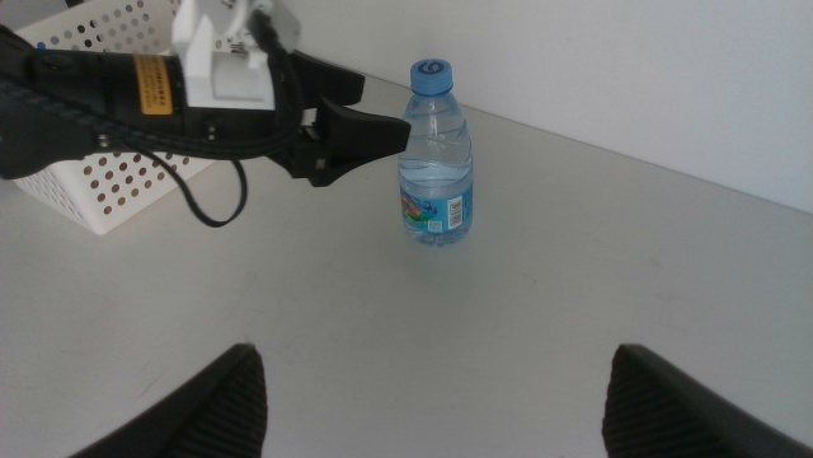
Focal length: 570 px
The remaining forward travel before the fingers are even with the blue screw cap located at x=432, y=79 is 13.2 in.
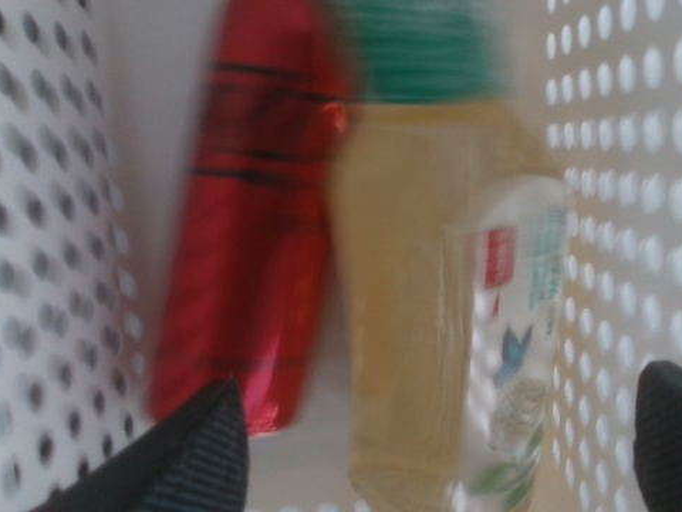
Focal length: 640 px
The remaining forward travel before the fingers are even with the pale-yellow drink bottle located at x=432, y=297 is 2.0 in.
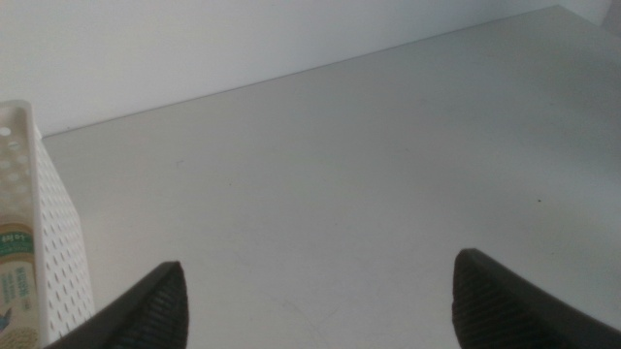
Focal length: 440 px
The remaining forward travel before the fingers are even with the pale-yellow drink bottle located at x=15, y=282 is 7.7 in.
